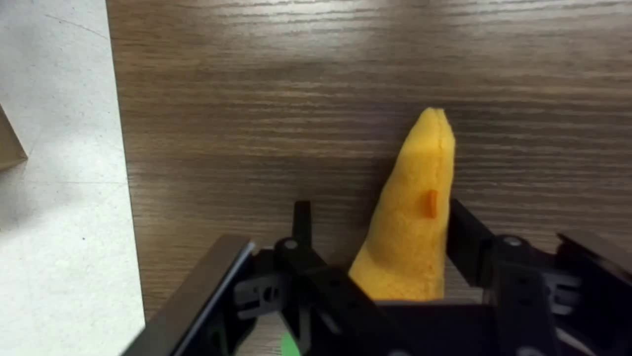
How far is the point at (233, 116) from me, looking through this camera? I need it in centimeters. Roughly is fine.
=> approximately 16 cm
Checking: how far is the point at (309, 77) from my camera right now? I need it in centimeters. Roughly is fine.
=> approximately 16 cm
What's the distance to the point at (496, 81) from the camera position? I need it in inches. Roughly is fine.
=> approximately 6 in
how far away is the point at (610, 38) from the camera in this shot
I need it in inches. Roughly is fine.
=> approximately 6 in
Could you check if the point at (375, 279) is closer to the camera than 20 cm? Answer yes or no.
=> yes
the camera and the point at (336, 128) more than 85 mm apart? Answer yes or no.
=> yes
